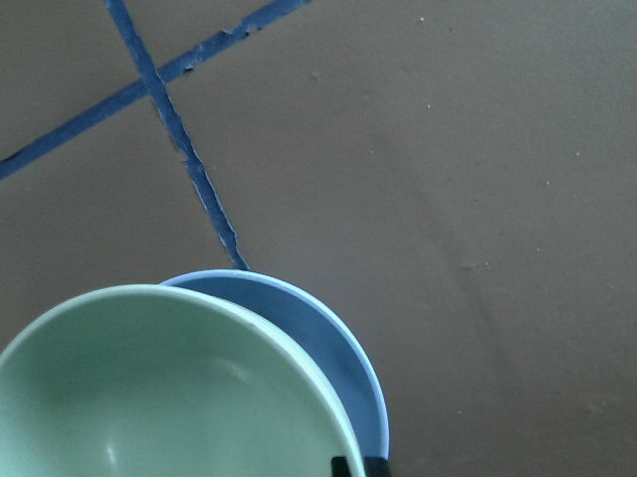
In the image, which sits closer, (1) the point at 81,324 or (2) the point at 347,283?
(1) the point at 81,324

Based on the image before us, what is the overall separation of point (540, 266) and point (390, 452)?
4.90 inches

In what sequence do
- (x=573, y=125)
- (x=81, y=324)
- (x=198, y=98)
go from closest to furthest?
(x=81, y=324), (x=573, y=125), (x=198, y=98)

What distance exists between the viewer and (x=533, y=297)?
23.0cm

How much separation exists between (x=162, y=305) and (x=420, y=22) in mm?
183

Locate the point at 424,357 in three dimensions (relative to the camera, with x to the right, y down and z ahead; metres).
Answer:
(0.054, 0.063, 0.239)

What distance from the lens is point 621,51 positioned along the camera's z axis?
219 mm

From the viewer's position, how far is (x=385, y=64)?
23.4cm

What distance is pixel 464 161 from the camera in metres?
0.23

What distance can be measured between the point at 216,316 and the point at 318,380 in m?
0.05

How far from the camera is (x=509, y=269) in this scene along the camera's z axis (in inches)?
9.11

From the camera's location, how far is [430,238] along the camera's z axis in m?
0.24

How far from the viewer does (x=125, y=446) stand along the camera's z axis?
0.19 meters

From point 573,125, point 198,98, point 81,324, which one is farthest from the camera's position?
point 198,98

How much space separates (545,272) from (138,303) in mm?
189

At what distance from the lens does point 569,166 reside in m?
0.23

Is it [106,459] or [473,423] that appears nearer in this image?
[106,459]

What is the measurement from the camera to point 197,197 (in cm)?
25.2

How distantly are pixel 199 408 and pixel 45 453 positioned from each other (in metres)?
0.06

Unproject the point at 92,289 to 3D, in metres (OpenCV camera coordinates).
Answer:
(-0.131, 0.030, 0.265)

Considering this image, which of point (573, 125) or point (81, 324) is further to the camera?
point (573, 125)

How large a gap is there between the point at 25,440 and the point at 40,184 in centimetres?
15.1

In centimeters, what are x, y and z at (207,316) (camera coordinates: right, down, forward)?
(-4.3, 3.1, 17.7)
